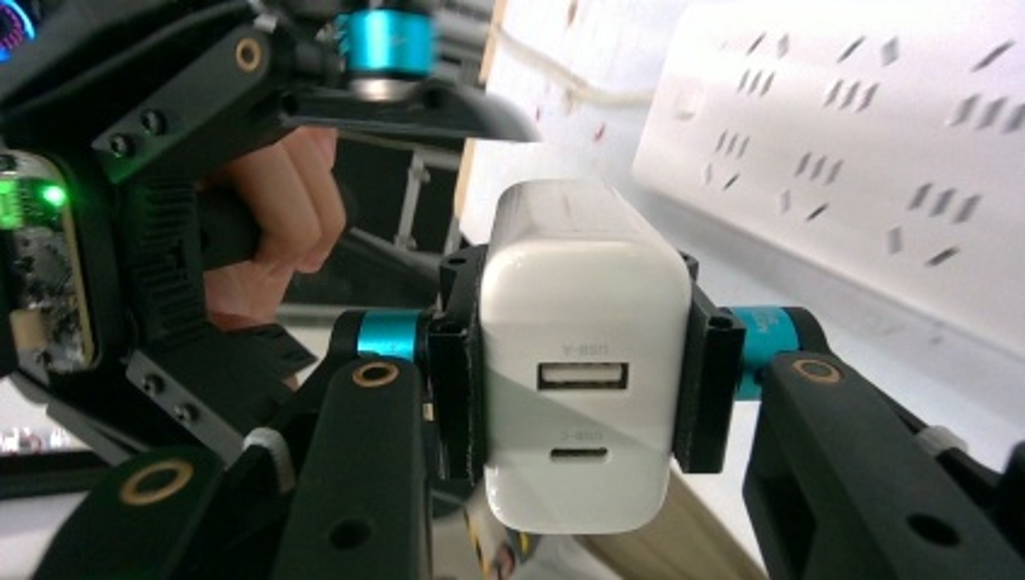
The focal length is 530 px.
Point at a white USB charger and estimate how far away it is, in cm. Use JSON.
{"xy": [581, 300], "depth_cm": 8.1}
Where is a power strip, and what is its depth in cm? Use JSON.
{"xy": [849, 146], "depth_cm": 17.4}
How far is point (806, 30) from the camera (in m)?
0.191
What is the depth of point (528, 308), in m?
0.081
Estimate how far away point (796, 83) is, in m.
0.193
